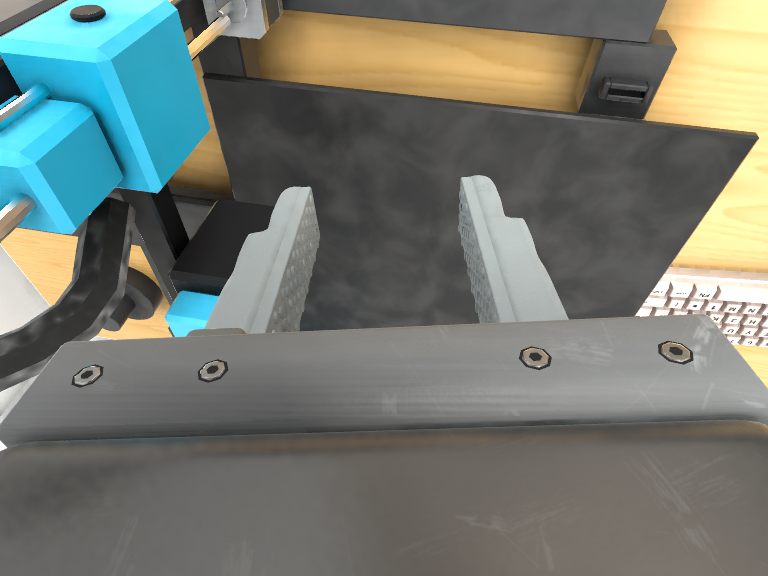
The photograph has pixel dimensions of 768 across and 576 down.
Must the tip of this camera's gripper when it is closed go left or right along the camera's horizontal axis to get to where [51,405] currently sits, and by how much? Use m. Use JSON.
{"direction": "left", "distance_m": 0.052}

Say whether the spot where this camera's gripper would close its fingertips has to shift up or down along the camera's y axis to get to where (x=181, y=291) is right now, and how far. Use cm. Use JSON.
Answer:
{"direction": "down", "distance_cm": 3.0}

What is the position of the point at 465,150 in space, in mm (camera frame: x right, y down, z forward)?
(63, -106, 361)

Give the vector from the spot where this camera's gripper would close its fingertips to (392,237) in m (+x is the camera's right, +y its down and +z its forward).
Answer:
(0.007, -0.020, 0.280)

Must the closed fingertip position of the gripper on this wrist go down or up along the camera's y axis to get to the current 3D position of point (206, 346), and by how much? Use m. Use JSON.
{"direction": "down", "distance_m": 0.038}

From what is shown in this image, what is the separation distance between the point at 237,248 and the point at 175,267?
0.128 ft

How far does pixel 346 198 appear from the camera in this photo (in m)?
0.416

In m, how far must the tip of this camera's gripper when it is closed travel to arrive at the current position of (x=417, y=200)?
0.249

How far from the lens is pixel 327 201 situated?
42.3 cm

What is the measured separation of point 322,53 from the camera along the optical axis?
0.414 m

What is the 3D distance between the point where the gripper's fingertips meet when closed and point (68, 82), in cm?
14.6

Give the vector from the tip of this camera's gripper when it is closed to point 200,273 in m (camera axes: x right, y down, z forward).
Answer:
(-0.114, 0.019, 0.126)

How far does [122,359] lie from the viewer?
3.06 inches

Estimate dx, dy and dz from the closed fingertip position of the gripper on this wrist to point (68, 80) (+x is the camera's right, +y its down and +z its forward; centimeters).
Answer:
(-13.0, -5.7, 3.0)

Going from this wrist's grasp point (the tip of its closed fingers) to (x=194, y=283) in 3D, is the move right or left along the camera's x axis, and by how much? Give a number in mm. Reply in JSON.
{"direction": "left", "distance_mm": 118}

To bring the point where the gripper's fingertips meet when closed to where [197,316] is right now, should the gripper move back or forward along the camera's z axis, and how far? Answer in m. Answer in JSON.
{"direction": "forward", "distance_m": 0.117}

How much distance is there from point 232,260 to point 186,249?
0.108 ft

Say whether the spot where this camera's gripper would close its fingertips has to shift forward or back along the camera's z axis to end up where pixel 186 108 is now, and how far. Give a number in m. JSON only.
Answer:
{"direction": "forward", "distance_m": 0.081}

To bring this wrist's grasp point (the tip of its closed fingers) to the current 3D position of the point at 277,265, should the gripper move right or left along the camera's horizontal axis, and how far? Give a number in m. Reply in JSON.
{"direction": "left", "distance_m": 0.029}

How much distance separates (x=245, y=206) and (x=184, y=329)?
0.099m
